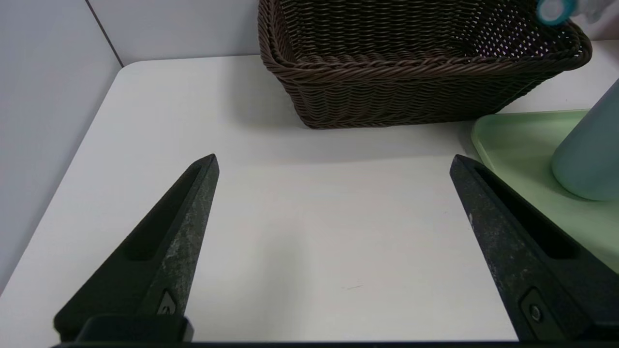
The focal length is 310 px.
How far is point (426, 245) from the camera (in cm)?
26.4
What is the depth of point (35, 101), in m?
0.291
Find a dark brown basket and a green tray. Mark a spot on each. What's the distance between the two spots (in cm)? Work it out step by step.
Dark brown basket: pixel (454, 79), depth ≈ 26.4 cm
Green tray: pixel (516, 138), depth ≈ 33.0 cm
Difference across the image ≈ 10.7 cm
Depth difference = 33.0 − 26.4 = 6.6 cm
Straight-line distance = √(difference across the image² + depth difference²) = √(10.7² + 6.6²) = 12.6 cm
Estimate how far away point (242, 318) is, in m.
0.232
